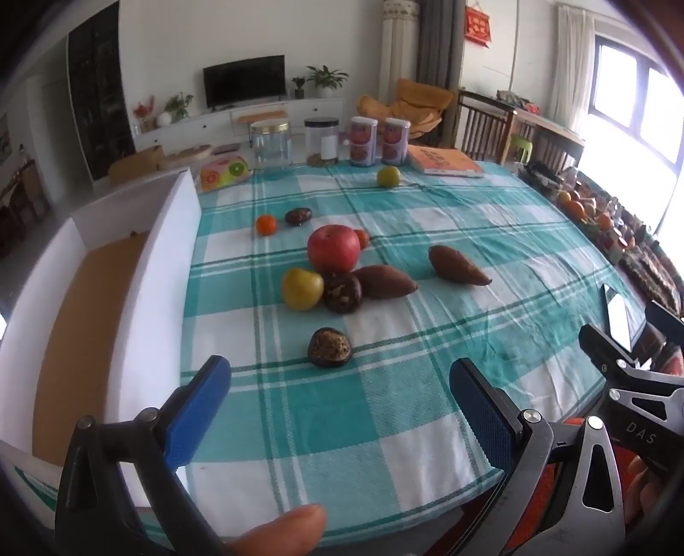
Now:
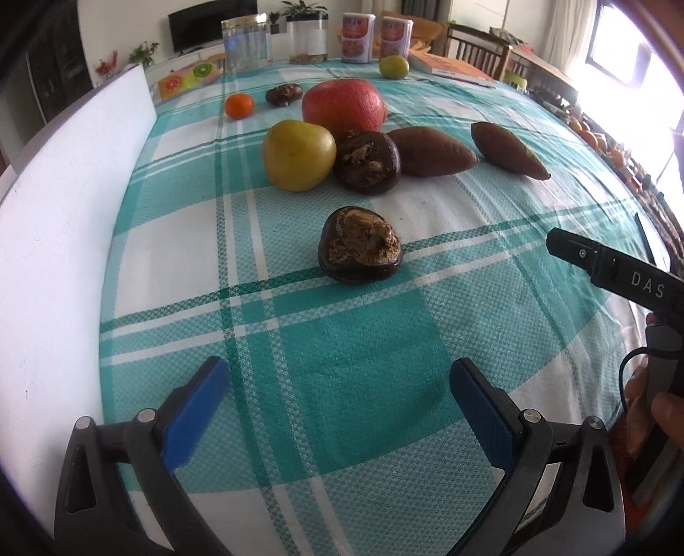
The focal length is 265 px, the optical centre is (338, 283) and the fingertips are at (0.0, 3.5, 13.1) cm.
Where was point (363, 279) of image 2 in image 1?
[330, 366]
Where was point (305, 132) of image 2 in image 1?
[304, 281]
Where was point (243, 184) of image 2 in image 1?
[269, 299]
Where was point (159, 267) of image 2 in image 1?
[220, 346]
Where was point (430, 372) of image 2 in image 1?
[358, 415]
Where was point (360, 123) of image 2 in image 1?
[341, 265]
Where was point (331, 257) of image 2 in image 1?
[313, 355]
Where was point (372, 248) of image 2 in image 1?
[333, 353]
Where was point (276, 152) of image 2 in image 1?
[289, 291]
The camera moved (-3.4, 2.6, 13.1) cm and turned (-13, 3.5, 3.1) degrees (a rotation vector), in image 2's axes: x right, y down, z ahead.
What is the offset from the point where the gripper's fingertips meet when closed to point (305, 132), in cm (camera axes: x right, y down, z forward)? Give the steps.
In image 1: (304, 281)
Lens distortion: too large to triangulate
Depth ≈ 13.6 cm
Right of the camera ≈ -2.0 cm
Down from the camera ≈ -8.8 cm
Offset = (right, down, depth) − fingertips = (-2.0, -8.8, 13.6) − (0.0, 3.5, 13.1) = (-2.0, -12.3, 0.5) cm
Would closing now pinch that exact spot? no
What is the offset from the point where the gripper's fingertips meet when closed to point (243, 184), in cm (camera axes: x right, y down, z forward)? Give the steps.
In image 1: (269, 299)
Lens distortion: too large to triangulate
Depth ≈ 17.3 cm
Right of the camera ≈ -6.9 cm
Down from the camera ≈ -7.1 cm
Offset = (right, down, depth) − fingertips = (-6.9, -7.1, 17.3) − (0.0, 3.5, 13.1) = (-6.9, -10.6, 4.2) cm
Would closing now pinch that exact spot? no
